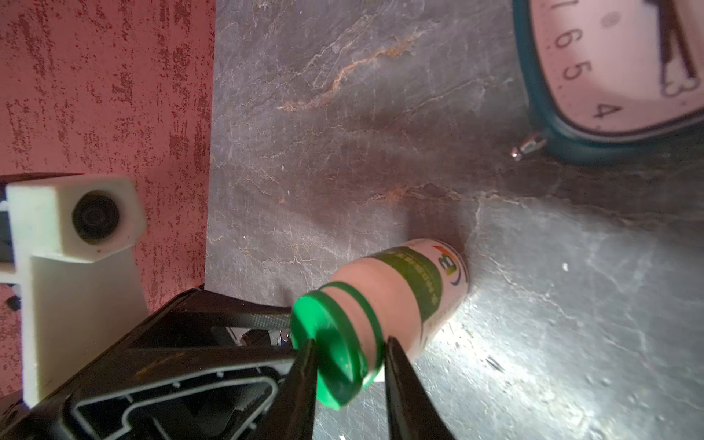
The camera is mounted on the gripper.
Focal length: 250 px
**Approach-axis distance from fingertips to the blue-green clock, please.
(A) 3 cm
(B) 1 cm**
A

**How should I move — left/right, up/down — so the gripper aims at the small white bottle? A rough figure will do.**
right 2 cm, up 2 cm

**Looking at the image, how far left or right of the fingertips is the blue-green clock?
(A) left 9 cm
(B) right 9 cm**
B

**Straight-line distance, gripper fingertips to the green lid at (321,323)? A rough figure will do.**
2 cm

